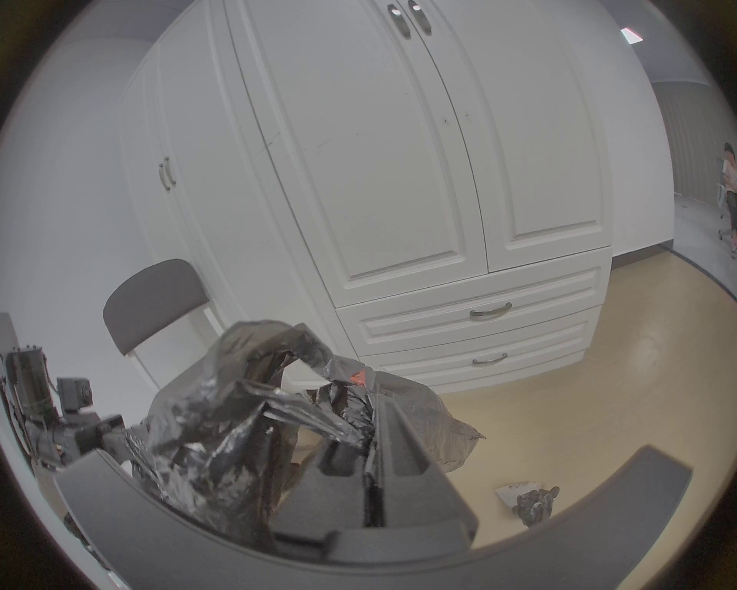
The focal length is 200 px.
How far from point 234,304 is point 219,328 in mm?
128

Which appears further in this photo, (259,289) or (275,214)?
(259,289)

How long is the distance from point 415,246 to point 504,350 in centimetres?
42.2

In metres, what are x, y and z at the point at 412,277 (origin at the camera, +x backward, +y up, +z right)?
(-0.460, 0.044, 0.104)

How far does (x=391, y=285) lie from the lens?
1.571ft

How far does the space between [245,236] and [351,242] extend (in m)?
0.302

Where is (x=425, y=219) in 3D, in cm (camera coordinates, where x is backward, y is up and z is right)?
(-39.3, 16.2, 12.0)

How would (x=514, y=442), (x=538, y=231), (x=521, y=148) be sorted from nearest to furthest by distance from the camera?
1. (x=521, y=148)
2. (x=538, y=231)
3. (x=514, y=442)

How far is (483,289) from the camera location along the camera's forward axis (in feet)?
1.437

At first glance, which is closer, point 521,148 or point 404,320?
point 521,148

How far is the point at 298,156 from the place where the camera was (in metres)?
0.363

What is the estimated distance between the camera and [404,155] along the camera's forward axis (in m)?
0.337

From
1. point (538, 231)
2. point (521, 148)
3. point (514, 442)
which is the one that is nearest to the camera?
point (521, 148)

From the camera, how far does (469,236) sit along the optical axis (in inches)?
15.40

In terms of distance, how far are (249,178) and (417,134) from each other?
396 millimetres

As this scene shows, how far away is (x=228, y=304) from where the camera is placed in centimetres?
61.2

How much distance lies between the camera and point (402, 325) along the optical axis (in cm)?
52.6

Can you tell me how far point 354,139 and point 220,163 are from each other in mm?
364

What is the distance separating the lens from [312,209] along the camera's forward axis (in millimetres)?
418

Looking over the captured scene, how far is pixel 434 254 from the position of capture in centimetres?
42.5

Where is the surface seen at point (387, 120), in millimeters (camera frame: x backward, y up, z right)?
(-307, 342, 37)

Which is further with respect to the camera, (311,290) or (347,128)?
(311,290)

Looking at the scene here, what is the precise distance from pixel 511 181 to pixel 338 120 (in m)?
0.376
